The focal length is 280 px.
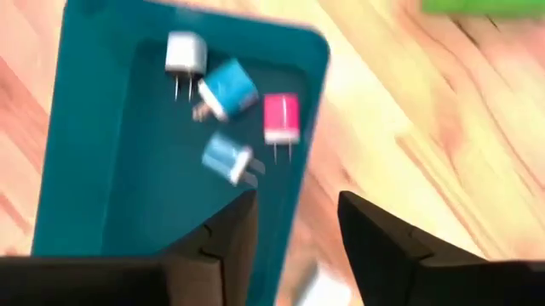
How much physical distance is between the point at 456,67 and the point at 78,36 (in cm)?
30.2

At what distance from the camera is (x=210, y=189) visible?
0.848ft

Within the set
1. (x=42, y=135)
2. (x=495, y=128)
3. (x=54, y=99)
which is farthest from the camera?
(x=42, y=135)

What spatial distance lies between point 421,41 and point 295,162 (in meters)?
0.15

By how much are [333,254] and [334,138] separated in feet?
0.35

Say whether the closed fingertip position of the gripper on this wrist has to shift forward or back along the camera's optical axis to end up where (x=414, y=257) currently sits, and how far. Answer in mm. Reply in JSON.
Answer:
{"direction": "back", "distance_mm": 50}

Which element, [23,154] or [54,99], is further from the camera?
[23,154]

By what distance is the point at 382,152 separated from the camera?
0.24 m

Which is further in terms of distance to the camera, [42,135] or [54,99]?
[42,135]

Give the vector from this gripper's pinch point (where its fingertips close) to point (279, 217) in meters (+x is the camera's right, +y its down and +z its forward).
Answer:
(-0.004, 0.039, 0.145)

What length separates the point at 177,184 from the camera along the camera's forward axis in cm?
26.1

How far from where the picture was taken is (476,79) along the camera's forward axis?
23.4 cm

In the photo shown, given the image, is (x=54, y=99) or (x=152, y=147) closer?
(x=54, y=99)

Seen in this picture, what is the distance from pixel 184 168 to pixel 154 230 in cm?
6.9

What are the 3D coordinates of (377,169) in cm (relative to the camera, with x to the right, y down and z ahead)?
(9.4, 1.3, 24.7)

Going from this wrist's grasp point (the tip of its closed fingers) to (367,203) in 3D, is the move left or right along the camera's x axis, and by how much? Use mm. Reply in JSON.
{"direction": "right", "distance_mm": 21}

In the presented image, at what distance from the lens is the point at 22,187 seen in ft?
0.91

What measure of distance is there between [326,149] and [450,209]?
12.3 cm

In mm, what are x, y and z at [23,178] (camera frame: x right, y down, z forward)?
(-250, 24, 275)

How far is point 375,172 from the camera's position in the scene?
24.7 cm

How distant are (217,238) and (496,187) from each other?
0.27 meters

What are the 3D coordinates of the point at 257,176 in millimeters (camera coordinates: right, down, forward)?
(-13, 20, 253)

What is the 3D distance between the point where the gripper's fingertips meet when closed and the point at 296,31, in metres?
0.12

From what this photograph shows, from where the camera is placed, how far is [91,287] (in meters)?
0.04

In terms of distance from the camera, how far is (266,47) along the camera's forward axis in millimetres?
214

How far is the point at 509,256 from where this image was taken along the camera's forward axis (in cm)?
24.4

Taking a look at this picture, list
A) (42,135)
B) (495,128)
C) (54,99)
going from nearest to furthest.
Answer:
(54,99), (495,128), (42,135)
